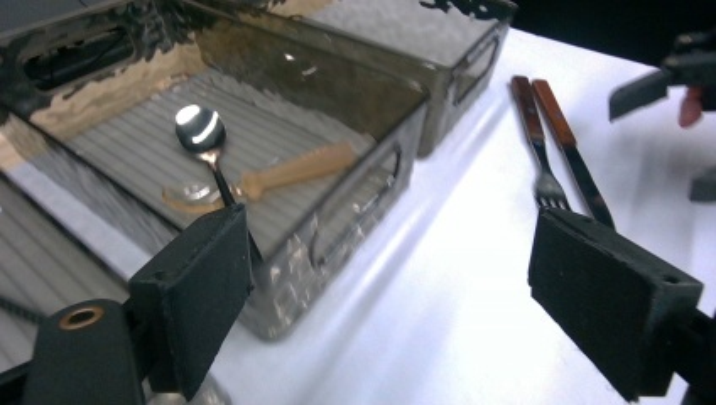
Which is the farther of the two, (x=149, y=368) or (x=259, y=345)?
(x=259, y=345)

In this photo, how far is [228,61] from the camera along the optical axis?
310 millimetres

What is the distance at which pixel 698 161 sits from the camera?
0.309m

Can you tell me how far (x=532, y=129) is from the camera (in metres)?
0.312

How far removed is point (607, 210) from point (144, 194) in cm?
32.6

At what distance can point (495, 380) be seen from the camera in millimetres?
186

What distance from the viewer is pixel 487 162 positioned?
0.965 ft

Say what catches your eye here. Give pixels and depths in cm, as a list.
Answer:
- metal spoon [201, 130]: 27.8 cm
- pale tan utensil [291, 169]: 25.8 cm

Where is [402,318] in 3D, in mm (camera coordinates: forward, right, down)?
(205, 25, 65)

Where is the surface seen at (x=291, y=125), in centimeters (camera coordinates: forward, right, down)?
(31.0, -5.6, -6.5)

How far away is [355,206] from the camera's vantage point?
7.97 inches

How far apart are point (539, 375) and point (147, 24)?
0.383m

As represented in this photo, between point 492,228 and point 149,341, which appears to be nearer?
point 149,341

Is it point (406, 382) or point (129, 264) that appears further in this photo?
point (129, 264)

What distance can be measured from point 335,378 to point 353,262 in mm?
68

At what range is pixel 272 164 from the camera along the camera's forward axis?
0.912 ft

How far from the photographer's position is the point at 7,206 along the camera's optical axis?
0.776 feet
